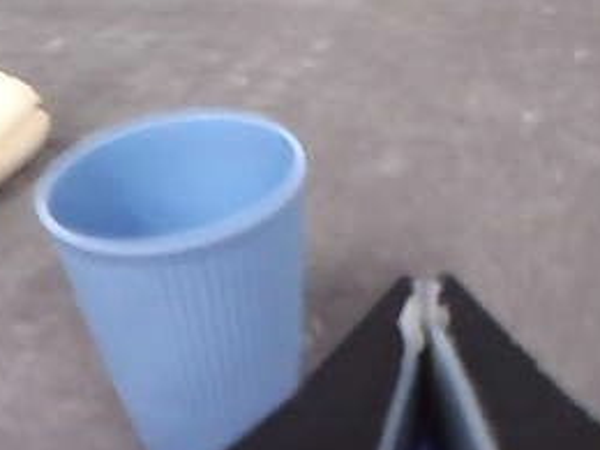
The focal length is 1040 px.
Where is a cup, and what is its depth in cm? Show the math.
Position in the image: (190, 278)
Edges: (90, 327), (303, 233)
Size in the image = sqrt((303 - 90)**2 + (327 - 233)**2) = 233 px
Actual size ~ 7.0 cm
Depth = focal length * actual size / size in the image = 1040 * 7.0 / 233 = 31.2 cm
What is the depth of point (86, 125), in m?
0.58
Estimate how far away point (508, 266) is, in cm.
44.8
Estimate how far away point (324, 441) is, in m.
0.08
